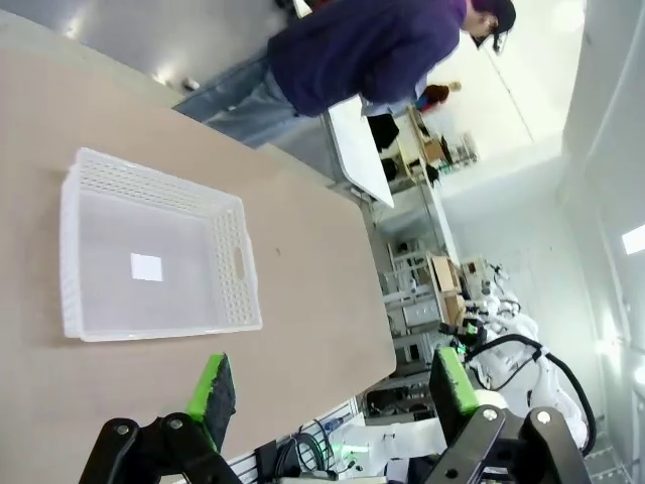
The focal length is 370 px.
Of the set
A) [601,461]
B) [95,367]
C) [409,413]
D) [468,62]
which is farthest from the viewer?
[468,62]

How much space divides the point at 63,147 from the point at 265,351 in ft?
1.524

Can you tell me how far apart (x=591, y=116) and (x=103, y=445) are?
3.398m

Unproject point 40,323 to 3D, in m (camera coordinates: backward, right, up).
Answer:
(-0.306, -0.304, -0.082)

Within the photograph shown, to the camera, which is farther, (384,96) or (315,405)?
(384,96)

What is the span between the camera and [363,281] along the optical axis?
1.115m

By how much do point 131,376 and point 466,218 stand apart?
194.96 inches

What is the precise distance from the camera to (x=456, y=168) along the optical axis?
421.6cm

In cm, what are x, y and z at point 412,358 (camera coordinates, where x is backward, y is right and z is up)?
(-256.7, 67.4, -82.5)

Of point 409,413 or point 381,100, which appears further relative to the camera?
point 409,413

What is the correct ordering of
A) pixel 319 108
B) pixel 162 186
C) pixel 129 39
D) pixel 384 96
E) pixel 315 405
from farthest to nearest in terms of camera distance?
pixel 129 39, pixel 319 108, pixel 384 96, pixel 315 405, pixel 162 186

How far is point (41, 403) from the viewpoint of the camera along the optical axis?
0.275m

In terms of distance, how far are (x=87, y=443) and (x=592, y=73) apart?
3.158m

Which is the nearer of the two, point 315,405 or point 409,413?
point 315,405

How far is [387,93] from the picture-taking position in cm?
101.1

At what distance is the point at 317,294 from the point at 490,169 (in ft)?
12.254

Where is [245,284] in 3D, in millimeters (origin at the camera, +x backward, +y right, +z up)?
(-549, -117, -58)

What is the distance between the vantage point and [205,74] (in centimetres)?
217.2

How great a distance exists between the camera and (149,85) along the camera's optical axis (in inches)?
66.81

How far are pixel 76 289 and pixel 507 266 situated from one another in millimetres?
5149

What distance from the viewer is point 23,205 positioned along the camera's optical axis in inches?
12.53

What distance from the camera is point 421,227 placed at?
476.7cm

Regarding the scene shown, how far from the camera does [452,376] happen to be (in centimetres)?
11.9
